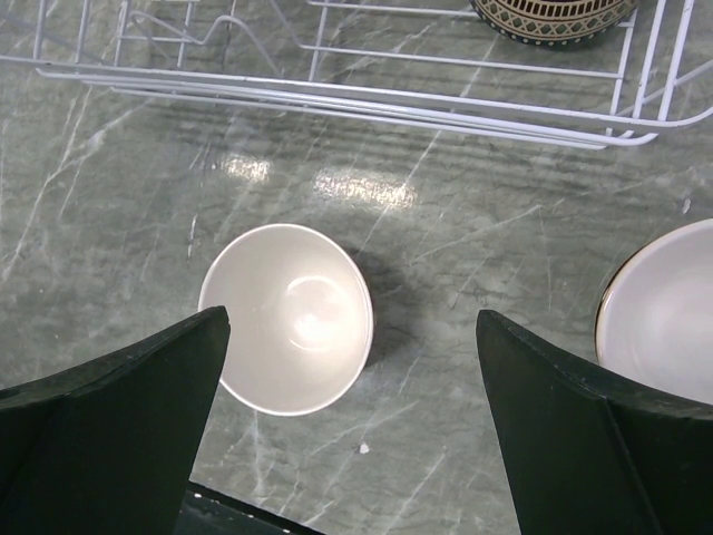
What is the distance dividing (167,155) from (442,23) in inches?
9.35

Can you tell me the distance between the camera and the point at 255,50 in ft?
1.11

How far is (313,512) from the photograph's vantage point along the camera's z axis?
32.7cm

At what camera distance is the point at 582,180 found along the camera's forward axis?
0.912 ft

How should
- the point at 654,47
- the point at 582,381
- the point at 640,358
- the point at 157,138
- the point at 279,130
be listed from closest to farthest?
the point at 582,381 → the point at 640,358 → the point at 654,47 → the point at 279,130 → the point at 157,138

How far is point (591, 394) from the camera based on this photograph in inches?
3.04

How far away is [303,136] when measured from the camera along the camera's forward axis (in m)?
0.33

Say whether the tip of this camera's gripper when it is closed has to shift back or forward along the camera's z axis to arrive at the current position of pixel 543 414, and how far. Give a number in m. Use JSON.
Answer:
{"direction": "back", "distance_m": 0.056}

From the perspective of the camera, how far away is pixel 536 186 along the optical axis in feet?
0.94

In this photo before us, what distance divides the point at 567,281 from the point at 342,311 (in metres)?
0.15

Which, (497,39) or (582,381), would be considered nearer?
(582,381)

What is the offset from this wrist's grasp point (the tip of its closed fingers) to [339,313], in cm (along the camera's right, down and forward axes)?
(-1.3, 1.6, 16.3)

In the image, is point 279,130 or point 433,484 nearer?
point 433,484

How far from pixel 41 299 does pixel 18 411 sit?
0.41 metres

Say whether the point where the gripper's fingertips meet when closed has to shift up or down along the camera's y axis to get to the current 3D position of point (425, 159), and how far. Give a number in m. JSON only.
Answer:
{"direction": "up", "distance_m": 0.092}

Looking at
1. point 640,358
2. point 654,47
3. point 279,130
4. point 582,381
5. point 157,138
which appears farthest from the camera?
point 157,138

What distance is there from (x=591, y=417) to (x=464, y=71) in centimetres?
27.6

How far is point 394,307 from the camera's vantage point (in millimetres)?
310

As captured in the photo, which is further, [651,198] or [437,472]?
[437,472]

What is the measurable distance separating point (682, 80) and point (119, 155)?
0.41m

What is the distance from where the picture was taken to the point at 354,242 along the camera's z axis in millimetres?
318

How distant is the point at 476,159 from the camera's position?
0.969 ft

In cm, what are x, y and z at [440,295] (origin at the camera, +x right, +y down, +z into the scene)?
(5.2, 2.1, 30.2)

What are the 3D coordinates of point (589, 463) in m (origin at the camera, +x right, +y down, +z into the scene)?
(0.038, 0.033, 0.073)

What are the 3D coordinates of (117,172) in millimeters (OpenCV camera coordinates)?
(-213, -80, 374)

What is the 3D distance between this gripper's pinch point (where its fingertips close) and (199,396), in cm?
5.2
